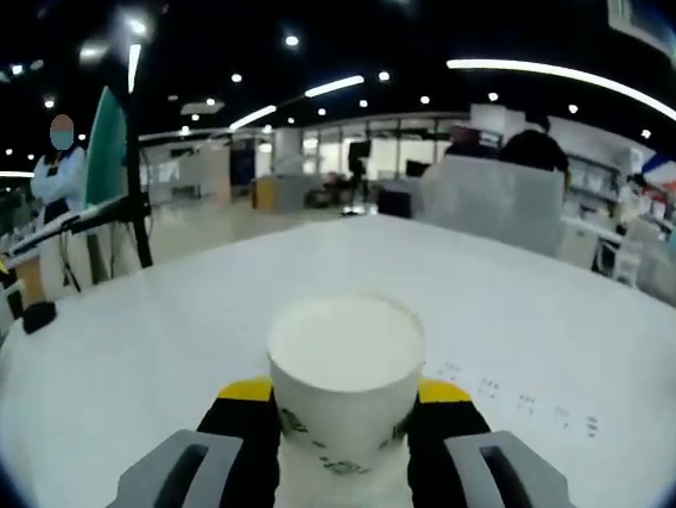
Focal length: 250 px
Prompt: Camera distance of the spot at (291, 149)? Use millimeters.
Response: 5481mm

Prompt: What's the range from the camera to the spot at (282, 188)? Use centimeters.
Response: 509.6cm

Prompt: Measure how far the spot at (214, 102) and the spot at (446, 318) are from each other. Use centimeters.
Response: 585.4cm

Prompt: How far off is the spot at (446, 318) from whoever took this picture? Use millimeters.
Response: 294mm

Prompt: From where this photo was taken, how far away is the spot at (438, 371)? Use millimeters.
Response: 206mm

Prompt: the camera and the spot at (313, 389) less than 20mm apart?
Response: No

